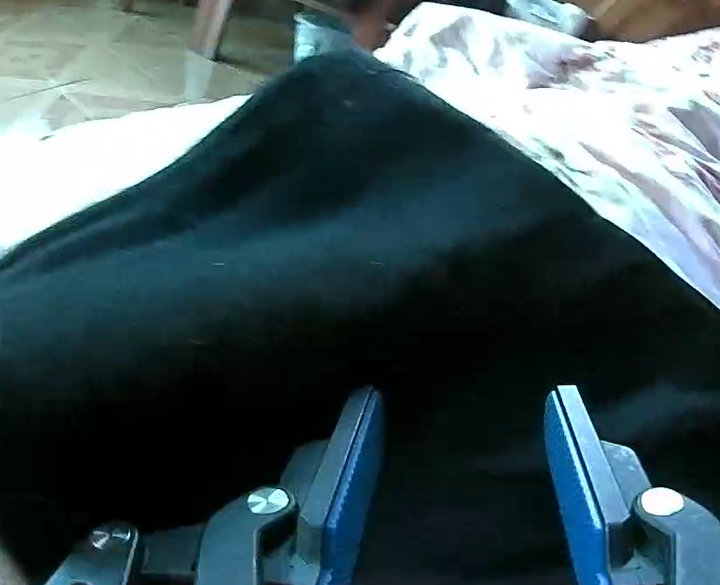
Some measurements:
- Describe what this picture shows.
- An open two-jawed gripper is held over a large dark cloth, with pale patterned fabric behind it and a tiled floor in the background.
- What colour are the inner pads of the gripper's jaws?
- The inner pads of the gripper's jaws are blue.
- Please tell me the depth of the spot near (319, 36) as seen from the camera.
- 157.9 cm
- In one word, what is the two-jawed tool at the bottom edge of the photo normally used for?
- Grasping
